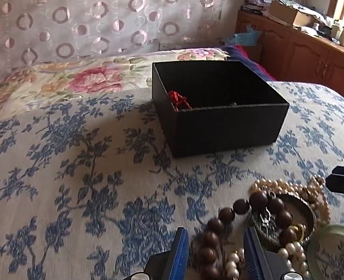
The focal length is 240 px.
The spot at pixel [28, 190] lies at roughly 0.207 metres from the camera.
The distance of the spot at pixel [82, 70] from the open black square box at pixel [219, 108] is about 1.154 metres.
The real-world distance between the blue-and-white floral bedspread at pixel [64, 183] and the spot at pixel [182, 247] is approximately 0.162 metres.
